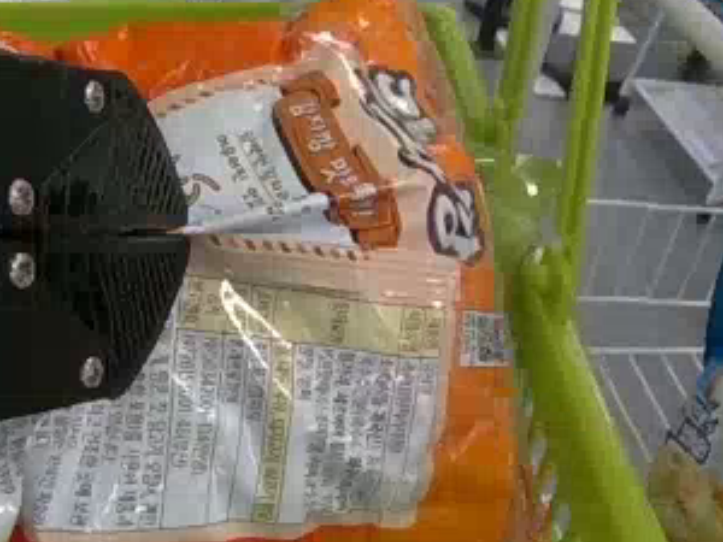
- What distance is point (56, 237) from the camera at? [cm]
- 15.0 centimetres
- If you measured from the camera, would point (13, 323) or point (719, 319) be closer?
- point (13, 323)
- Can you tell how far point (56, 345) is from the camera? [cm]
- 14.9 centimetres
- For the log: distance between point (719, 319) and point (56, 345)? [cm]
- 38.8 centimetres
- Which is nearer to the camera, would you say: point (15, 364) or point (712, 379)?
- point (15, 364)
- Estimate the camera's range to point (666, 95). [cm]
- 237.8 centimetres
